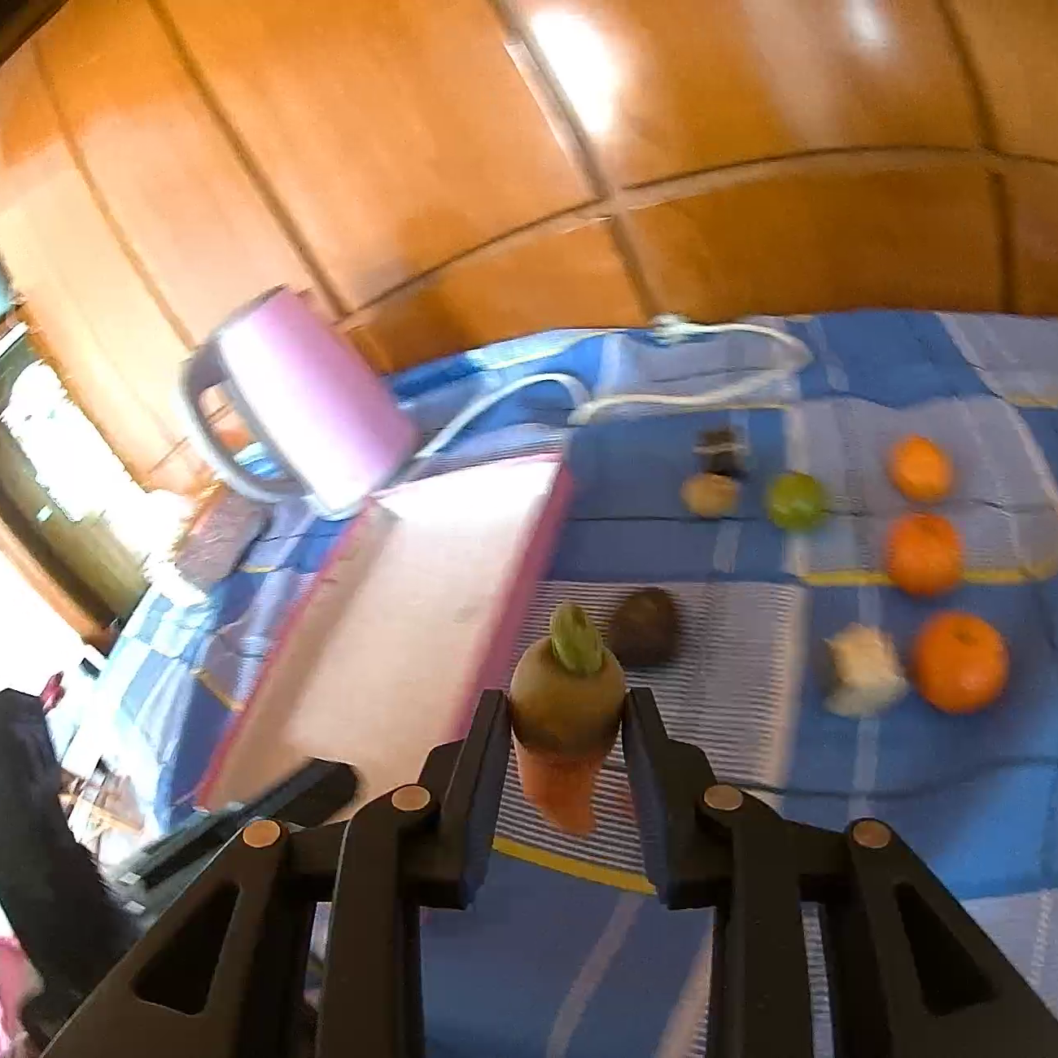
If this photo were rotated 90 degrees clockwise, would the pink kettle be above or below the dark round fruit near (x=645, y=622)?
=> Above.
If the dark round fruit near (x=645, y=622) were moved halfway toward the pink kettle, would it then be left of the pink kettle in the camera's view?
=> No.
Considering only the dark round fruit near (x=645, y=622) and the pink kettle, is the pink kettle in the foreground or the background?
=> The background.
